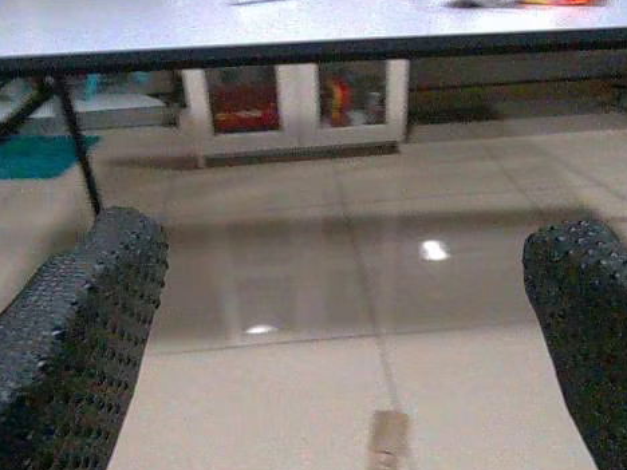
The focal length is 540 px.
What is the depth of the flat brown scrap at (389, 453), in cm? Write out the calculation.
Actual size: about 6.3 cm
Opposite edges: (369, 451), (405, 455)
Size in pixels = sqrt((405 - 369)^2 + (455 - 451)^2) = 36 px
Distance = focal length * actual size / size in pixels = 540 * 6.3 / 36 = 94.5 cm
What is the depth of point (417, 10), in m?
0.716
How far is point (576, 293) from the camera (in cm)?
8.4
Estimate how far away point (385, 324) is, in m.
1.210
